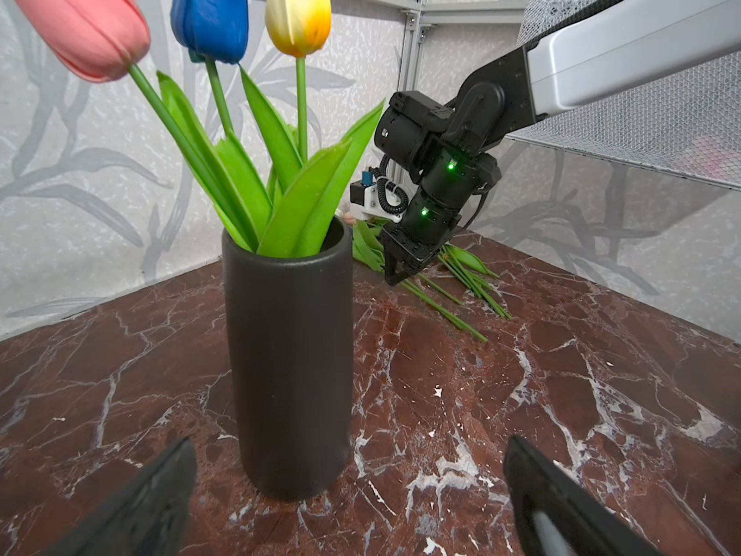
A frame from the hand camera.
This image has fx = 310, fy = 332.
Treating the image as a 2D array with row 0 at the bottom, is the leaf @ [312, 180] in a higher-numbered row than the yellow tulip @ [297, 20]? Format: JSON

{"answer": "no"}

After a horizontal flip of the image, would the pink tulip @ [96, 35] sit on the right side of the leaf @ [312, 180]? Format: JSON

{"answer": "yes"}

To drag a selection box from the center of the pink tulip @ [96, 35] to the center of the leaf @ [312, 180] in top-origin pixel coordinates, would the y displacement be negative or positive? Format: JSON

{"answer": "positive"}

Which border of the frame, left or right, lies furthest from the pink tulip @ [96, 35]? Format: JSON

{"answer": "right"}

